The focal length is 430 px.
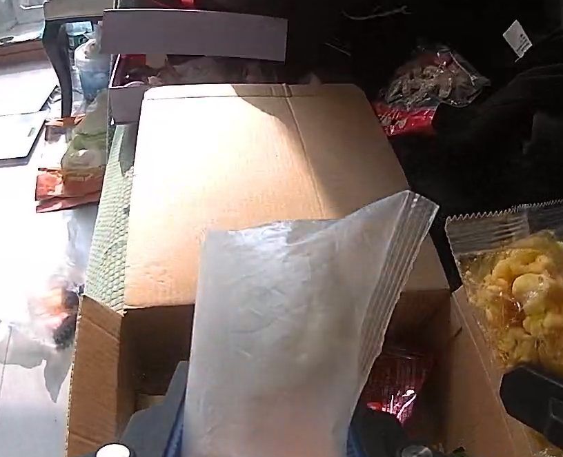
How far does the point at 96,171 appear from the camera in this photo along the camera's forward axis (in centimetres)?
99.8

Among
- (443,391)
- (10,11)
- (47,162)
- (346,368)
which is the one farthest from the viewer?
(10,11)

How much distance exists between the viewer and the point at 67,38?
3.378 ft

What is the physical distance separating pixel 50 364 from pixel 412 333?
2.202ft

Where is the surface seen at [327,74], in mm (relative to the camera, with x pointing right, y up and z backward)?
(58, 194, -505)

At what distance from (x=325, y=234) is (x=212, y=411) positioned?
2.04 inches

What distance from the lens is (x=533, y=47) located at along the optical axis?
0.900 feet

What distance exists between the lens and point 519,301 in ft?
0.389

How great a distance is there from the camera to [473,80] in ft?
1.152

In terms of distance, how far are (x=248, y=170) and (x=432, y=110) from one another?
0.549ft

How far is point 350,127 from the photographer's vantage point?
38.9 centimetres

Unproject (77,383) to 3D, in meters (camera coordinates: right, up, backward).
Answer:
(-0.101, -0.075, -0.182)

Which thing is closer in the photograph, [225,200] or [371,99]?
[225,200]

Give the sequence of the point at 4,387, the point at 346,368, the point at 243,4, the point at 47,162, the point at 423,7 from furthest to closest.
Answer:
the point at 47,162 > the point at 4,387 > the point at 243,4 > the point at 423,7 > the point at 346,368

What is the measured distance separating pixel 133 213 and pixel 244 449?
0.235 m

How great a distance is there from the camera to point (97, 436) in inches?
6.95

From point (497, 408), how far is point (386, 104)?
302mm

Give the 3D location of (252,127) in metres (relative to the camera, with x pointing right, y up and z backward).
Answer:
(-0.025, 0.089, -0.368)

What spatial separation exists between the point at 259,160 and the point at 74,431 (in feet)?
0.807

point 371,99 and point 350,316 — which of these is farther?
point 371,99

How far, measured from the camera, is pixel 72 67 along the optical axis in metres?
1.187

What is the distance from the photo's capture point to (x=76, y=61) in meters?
1.193

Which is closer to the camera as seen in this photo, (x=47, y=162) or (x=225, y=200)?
(x=225, y=200)
